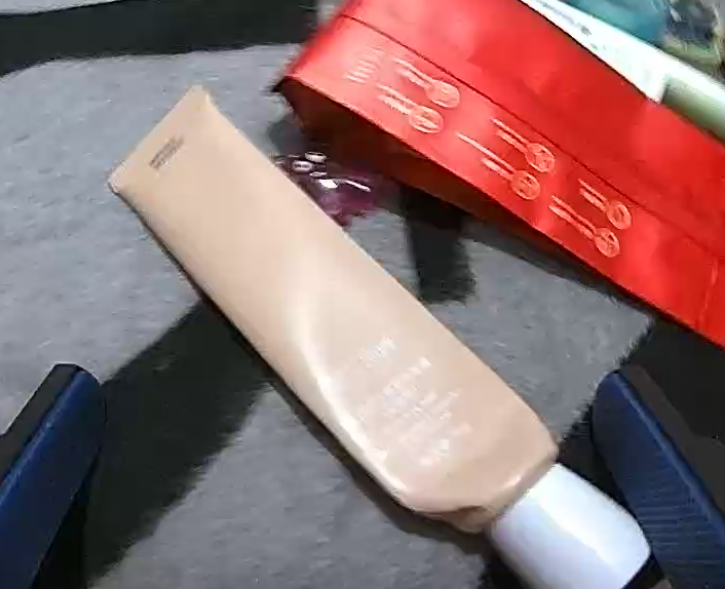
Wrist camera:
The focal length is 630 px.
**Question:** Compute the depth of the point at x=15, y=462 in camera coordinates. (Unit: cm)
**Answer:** About 8.1 centimetres.

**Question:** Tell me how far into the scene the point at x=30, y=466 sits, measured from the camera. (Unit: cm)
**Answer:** About 8.3 centimetres.

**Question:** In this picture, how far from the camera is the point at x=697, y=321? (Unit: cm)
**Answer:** About 13.3 centimetres.

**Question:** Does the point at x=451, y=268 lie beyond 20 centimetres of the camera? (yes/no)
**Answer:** No.

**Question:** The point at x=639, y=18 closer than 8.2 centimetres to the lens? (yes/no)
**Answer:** No.

